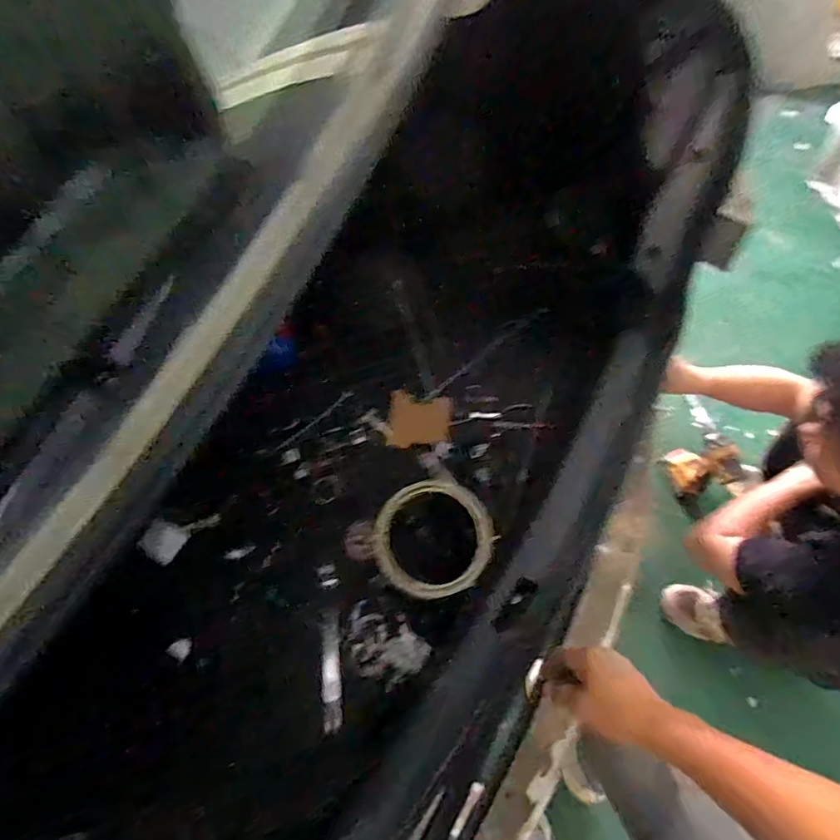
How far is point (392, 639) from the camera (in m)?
0.752
